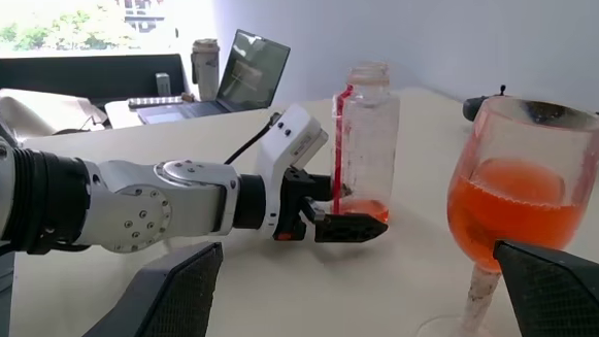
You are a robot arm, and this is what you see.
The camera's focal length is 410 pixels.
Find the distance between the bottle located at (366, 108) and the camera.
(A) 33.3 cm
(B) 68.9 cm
A
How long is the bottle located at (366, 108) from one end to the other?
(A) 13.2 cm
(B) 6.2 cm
A
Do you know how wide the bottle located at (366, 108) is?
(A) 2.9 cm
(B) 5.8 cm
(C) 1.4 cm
B
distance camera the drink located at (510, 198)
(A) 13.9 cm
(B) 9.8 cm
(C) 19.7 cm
C
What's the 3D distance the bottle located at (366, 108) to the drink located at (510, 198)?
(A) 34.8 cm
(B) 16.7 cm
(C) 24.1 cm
B
